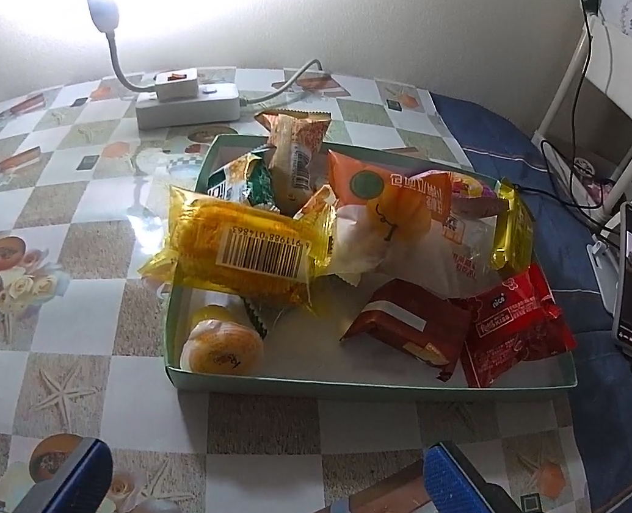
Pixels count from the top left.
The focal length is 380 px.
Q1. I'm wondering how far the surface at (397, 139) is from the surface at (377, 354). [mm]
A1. Approximately 282 mm.

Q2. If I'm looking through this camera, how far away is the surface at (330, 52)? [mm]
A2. Approximately 500 mm.

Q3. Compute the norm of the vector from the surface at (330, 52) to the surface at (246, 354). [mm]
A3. Approximately 476 mm.

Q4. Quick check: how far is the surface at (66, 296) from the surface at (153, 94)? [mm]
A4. Approximately 262 mm.

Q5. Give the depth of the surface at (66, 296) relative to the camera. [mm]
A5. Approximately 226 mm.

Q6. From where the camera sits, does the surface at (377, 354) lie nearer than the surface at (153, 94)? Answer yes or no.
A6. Yes.

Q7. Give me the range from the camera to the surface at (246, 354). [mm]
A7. Approximately 195 mm.

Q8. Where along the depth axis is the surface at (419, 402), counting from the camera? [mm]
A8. Approximately 223 mm.

